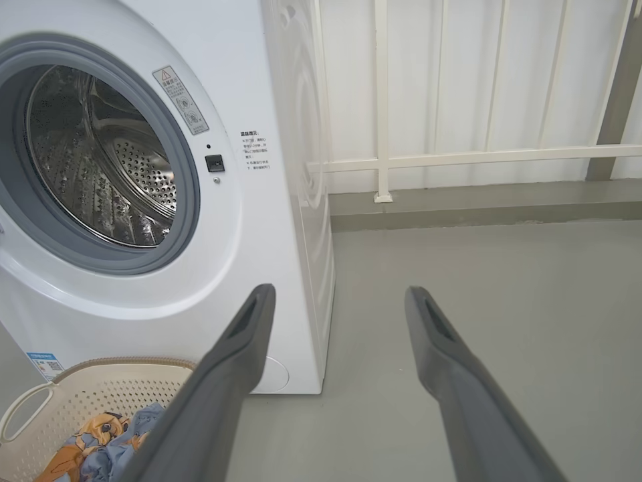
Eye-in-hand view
farther of the spot at pixel (291, 129) and the spot at pixel (366, 65): the spot at pixel (366, 65)
depth of the spot at pixel (37, 341): 61 cm
which farther the spot at pixel (437, 59) or the spot at pixel (490, 332): the spot at pixel (437, 59)
front-most of the spot at pixel (384, 323), the spot at pixel (297, 378): the spot at pixel (297, 378)
the spot at pixel (437, 59)–the spot at pixel (37, 341) distance: 130 cm
